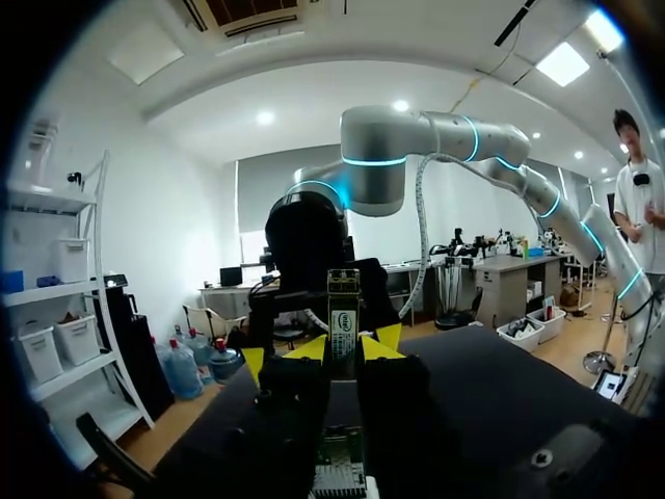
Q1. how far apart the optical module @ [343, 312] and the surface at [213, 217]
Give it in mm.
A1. Around 3278mm, point to point.

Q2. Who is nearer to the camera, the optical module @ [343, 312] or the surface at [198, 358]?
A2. That would be the optical module @ [343, 312].

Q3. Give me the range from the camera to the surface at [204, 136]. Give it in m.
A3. Estimated at 1.943m.

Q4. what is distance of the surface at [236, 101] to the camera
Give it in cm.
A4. 152.3cm or so.

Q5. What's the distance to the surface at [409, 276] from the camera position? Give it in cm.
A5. I'd say 258.0cm.

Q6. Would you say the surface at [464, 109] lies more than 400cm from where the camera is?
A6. No.

